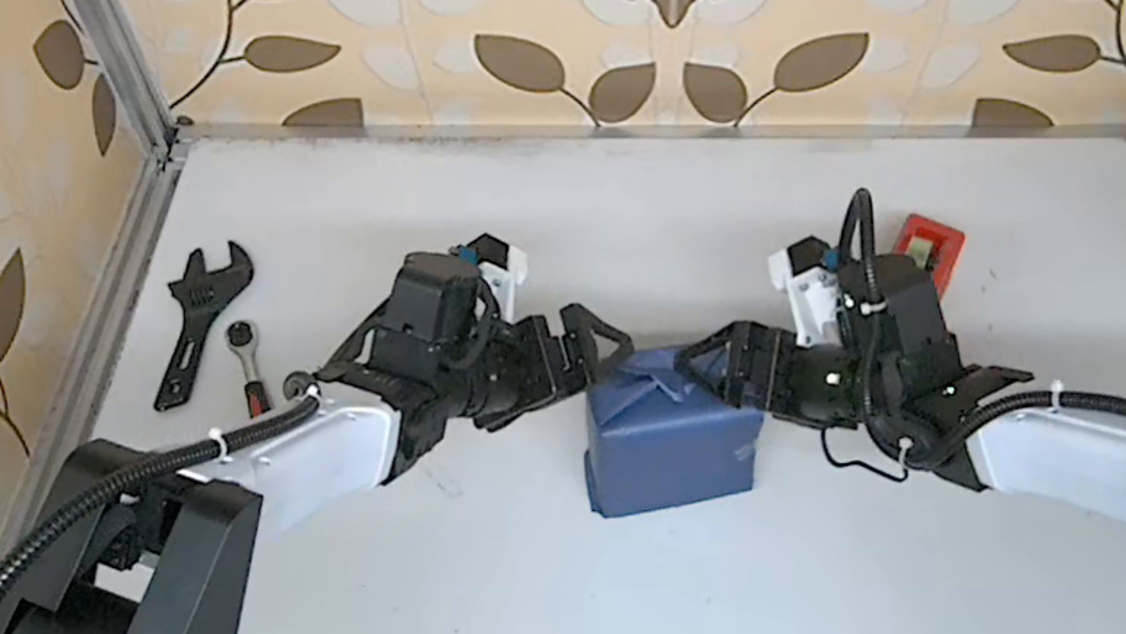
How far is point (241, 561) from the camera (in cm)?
48.9
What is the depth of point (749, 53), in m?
1.180
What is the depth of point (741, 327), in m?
0.825
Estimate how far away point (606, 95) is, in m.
1.224
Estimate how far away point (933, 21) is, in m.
1.141
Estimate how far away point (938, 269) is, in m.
1.035
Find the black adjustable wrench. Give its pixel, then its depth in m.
(203, 288), 1.080 m
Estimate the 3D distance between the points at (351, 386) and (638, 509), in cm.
35.0
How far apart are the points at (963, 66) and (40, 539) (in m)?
1.037
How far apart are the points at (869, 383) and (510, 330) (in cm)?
26.7
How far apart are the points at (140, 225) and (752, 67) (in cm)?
71.0
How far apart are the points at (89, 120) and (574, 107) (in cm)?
52.6
